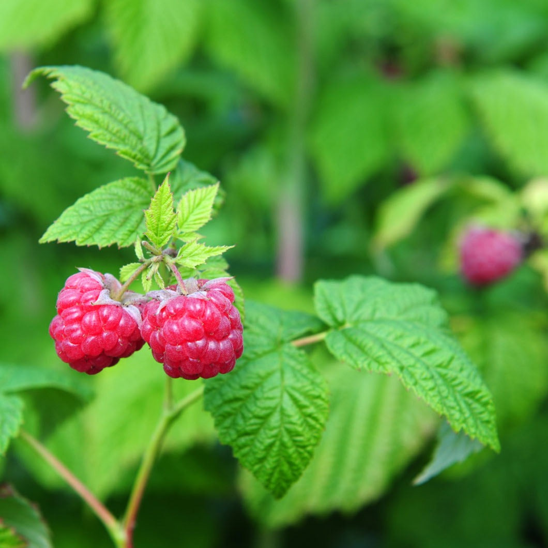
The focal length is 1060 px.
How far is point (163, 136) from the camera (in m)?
0.238
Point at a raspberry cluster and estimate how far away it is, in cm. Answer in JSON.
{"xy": [151, 321], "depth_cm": 20.6}
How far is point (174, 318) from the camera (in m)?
0.202
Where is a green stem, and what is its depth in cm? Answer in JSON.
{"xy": [131, 279], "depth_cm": 20.4}
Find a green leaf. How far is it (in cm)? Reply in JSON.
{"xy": [270, 399], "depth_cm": 22.8}
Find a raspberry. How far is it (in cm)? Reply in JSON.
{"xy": [94, 323], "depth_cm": 20.7}
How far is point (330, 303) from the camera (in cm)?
25.3
